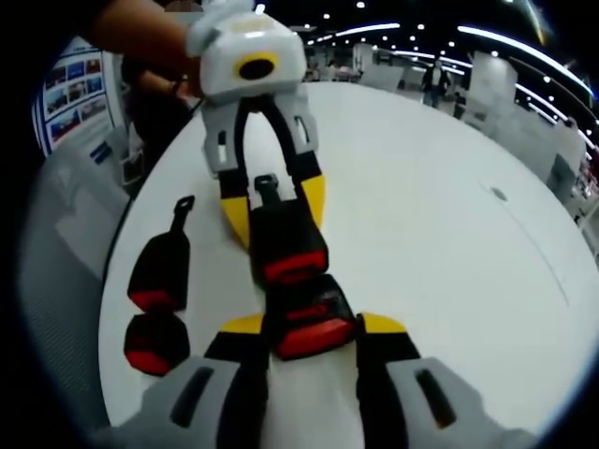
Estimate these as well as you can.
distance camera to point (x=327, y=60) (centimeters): 378.3
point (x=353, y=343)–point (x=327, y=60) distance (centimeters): 587.5
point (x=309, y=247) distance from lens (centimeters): 13.4
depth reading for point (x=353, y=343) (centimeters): 11.4
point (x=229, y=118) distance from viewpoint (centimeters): 13.1
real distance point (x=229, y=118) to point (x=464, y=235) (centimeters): 26.5
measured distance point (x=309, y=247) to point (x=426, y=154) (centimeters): 33.0
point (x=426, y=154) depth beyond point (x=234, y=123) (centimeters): 17.8
